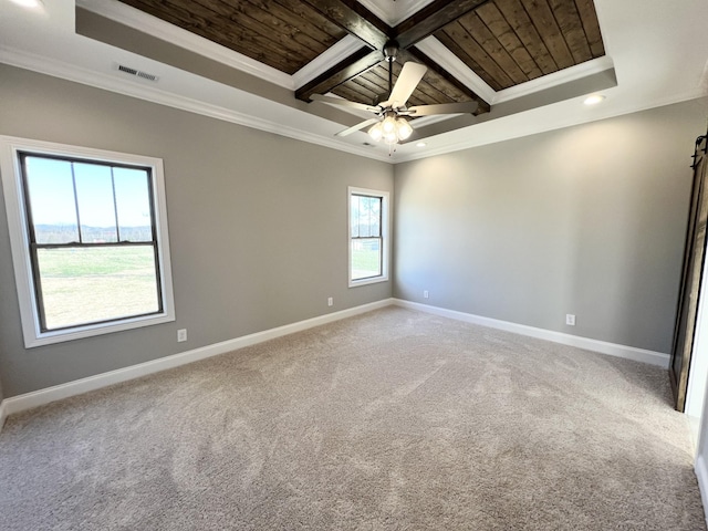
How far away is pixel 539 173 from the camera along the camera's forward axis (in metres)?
3.65

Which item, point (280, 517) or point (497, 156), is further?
point (497, 156)

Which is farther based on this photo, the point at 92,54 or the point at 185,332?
the point at 185,332

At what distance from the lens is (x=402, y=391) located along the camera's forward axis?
258cm

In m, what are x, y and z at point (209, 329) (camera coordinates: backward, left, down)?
(-3.25, 1.64, 0.72)

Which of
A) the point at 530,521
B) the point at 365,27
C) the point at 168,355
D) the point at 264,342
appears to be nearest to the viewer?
the point at 530,521

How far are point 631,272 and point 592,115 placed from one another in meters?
1.78

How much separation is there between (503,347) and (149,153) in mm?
4362

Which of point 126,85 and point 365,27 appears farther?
point 126,85

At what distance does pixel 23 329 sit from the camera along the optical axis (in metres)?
2.28

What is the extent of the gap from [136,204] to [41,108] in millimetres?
896

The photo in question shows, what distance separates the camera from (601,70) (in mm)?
2676

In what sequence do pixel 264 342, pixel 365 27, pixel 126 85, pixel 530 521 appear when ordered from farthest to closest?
pixel 264 342 → pixel 126 85 → pixel 365 27 → pixel 530 521

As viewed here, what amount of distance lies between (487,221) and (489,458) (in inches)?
126

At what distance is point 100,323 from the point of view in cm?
264

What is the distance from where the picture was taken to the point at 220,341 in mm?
3344

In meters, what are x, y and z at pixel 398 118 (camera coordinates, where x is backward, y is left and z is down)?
(-2.41, -0.38, -1.23)

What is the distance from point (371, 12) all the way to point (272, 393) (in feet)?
10.2

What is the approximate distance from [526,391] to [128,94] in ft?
14.6

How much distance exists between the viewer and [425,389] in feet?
8.50

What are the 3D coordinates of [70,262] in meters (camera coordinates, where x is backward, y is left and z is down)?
(-2.50, 2.48, -0.02)

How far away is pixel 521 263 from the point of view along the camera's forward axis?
390 cm

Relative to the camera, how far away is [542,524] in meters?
1.39
